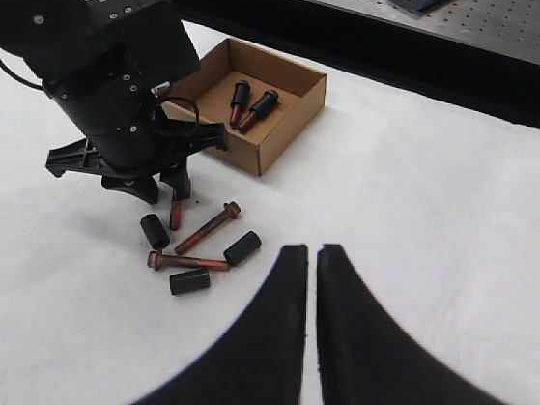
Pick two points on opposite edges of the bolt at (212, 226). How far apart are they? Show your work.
True size: about 7.0 cm
Endpoints: (181, 254), (237, 205)
Apparent size = sqrt((237 - 181)^2 + (254 - 205)^2) = 74 px
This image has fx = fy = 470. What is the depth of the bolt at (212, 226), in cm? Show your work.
Distance from the camera = focal length * true size / apparent size = 470 * 7.0 / 74 = 44.5 cm
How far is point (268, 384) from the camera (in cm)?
6.3
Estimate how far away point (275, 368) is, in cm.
6.7
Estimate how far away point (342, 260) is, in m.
0.106
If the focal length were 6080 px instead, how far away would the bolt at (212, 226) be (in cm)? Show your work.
Distance from the camera = focal length * true size / apparent size = 6080 * 7.0 / 74 = 575.1 cm
